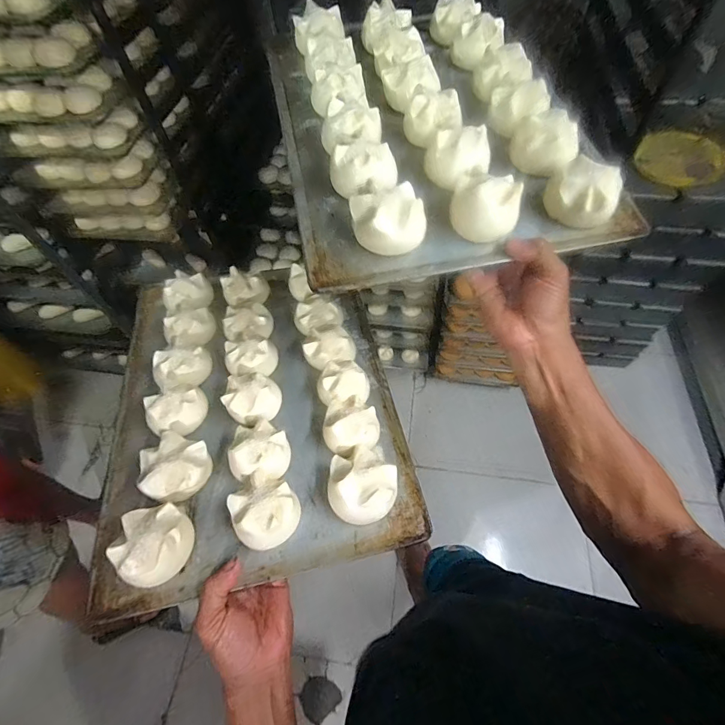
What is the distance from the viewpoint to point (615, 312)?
1.281 metres

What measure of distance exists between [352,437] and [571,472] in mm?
218

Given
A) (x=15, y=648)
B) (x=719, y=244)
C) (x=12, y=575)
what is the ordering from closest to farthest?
(x=12, y=575) < (x=719, y=244) < (x=15, y=648)

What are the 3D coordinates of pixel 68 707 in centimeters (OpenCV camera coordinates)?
(-89.7, 105.2, 120.8)

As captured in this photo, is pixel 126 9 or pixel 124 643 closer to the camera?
pixel 126 9

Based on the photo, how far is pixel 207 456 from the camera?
0.415m

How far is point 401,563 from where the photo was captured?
122.0 centimetres

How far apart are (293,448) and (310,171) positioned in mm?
304

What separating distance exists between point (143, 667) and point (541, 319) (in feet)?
4.823

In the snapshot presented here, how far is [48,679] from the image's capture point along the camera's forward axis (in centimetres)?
119.3

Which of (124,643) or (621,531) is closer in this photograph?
(621,531)

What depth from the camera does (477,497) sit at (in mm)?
1380

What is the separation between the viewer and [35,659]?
3.879ft

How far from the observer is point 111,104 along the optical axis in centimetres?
84.8

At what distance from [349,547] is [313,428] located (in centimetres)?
13.9

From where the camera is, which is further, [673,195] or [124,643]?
[124,643]

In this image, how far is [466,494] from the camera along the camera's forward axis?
4.595 ft

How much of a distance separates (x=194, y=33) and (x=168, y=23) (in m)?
0.073

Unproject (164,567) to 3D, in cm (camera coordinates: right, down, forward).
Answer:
(-17.5, 18.2, 34.9)

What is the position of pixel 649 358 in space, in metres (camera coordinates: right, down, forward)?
(1.044, -0.016, 1.401)

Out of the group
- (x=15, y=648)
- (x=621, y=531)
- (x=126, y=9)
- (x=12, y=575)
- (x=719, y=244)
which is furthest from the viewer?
(x=15, y=648)

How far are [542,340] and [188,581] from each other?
40.4cm

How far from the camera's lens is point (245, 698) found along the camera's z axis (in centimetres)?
33.8
